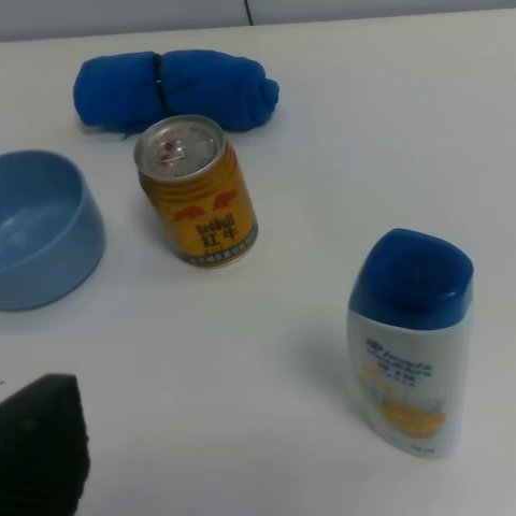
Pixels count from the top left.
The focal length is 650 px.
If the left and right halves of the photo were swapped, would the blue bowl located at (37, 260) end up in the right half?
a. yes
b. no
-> a. yes
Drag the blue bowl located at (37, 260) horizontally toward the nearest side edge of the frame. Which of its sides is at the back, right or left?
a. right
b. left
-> a. right
